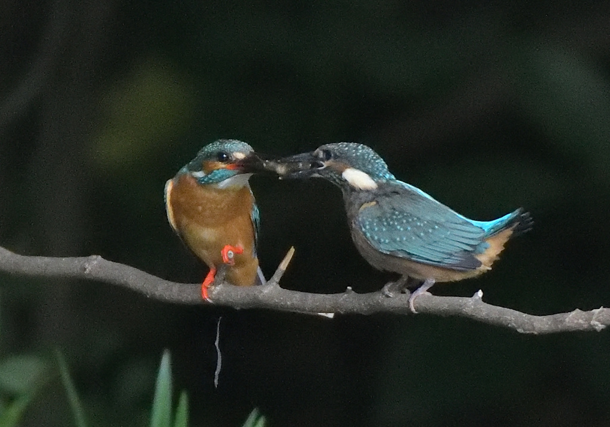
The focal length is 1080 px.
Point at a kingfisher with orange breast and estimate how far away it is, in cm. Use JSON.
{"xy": [218, 211], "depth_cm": 69.0}
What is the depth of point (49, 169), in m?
0.880
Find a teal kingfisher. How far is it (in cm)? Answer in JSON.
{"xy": [403, 219], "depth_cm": 57.0}
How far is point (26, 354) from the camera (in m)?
0.885
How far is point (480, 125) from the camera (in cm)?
81.0
